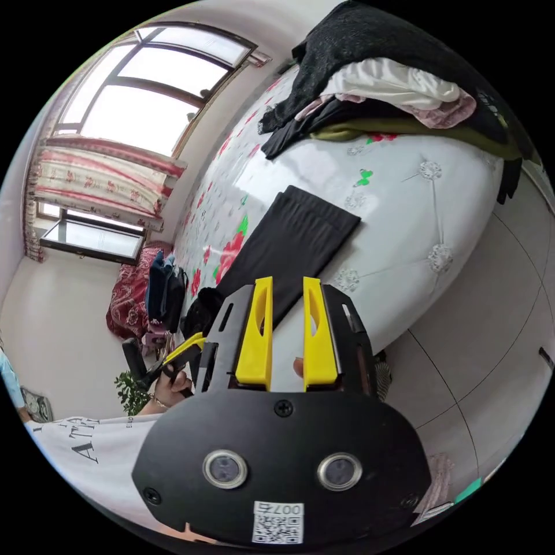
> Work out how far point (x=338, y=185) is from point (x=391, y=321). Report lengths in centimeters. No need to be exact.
About 22 cm.
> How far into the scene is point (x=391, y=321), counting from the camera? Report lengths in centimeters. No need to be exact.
About 16 cm.
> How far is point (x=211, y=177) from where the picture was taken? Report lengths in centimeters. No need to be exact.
About 103 cm.
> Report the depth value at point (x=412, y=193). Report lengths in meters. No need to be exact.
About 0.14 m.
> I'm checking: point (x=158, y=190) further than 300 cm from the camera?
No.
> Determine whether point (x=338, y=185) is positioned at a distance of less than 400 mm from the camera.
Yes.
